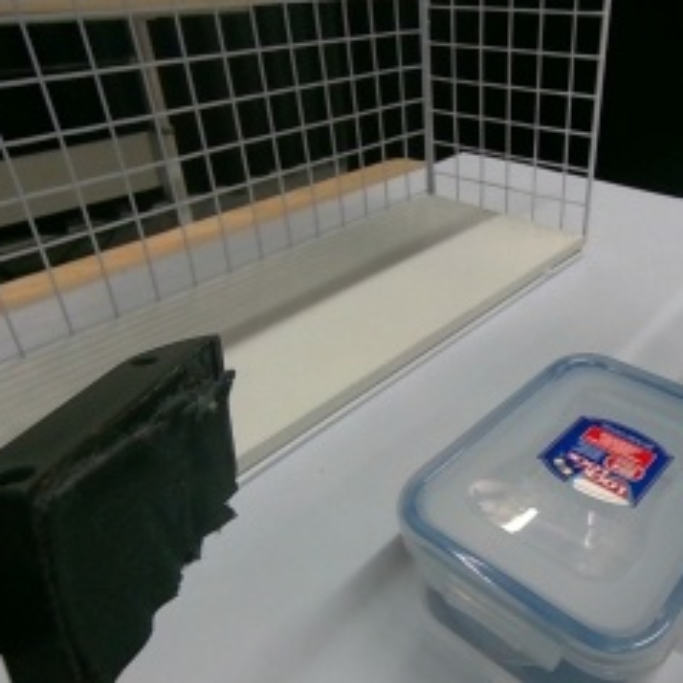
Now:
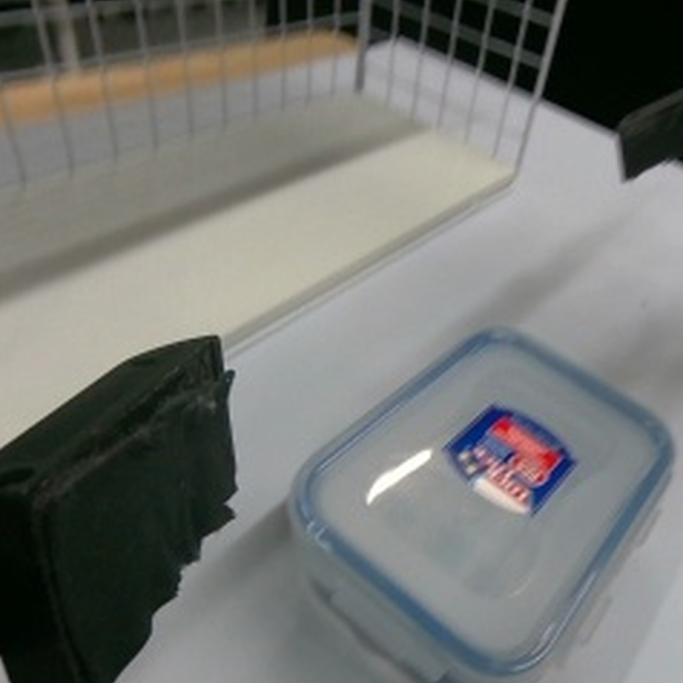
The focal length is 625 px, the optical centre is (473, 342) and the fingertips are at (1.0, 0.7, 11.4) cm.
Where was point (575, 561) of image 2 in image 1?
out of view
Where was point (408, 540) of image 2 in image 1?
[513, 536]
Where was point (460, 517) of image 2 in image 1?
[562, 513]
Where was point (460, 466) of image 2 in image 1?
[557, 469]
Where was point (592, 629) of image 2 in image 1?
out of view
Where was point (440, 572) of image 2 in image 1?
[547, 561]
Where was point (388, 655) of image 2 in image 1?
[505, 661]
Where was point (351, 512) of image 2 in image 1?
[456, 517]
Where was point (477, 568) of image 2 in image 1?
[584, 555]
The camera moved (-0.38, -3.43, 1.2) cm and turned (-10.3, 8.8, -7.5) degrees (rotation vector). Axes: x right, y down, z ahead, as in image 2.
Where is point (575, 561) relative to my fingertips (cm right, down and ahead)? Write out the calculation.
Match in image 1: out of view, so can't triangulate
Estimated depth ≈ 18.7 cm
Right of the camera = (x − centre x) × depth ÷ focal length = (575 − 473) × 18.7 ÷ 625 = 3.1 cm
Down from the camera = (y − centre y) × depth ÷ focal length = (561 − 342) × 18.7 ÷ 625 = 6.6 cm
From the fingertips = (right, down, depth) − fingertips = (3.1, 6.6, 18.7) − (1.0, 0.7, 11.4) = (2.1, 5.9, 7.3) cm
Would the fingertips close on that exact spot? no
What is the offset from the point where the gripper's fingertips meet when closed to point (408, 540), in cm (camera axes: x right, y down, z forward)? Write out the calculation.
Match in image 1: (513, 536)
Lens distortion: small
Without the rotation = (513, 536) rotated by (10.3, -8.8, 7.5) degrees = (399, 416)
Shift in y = 416 − 540 = -124 px
Pixels from centre = 416 − 342 = 74 px
Depth = (focal length × move down − pixels from centre × move ahead) ÷ shift = (625 × (-3.43) − 74 × 1.2) ÷ (-124) = (-2143.75 − 88.8) ÷ (-124) = -2232.55 ÷ (-124) = 18.0 cm
Right of the camera = (x − centre x) × depth ÷ focal length = (408 − 473) × 18.0 ÷ 625 = -1.9 cm
Down from the camera = (y − centre y) × depth ÷ focal length = (540 − 342) × 18.0 ÷ 625 = 5.7 cm
From the fingertips = (right, down, depth) − fingertips = (-1.9, 5.7, 18.0) − (1.0, 0.7, 11.4) = (-2.9, 5.0, 6.6) cm
Would the fingertips close on that exact spot? no
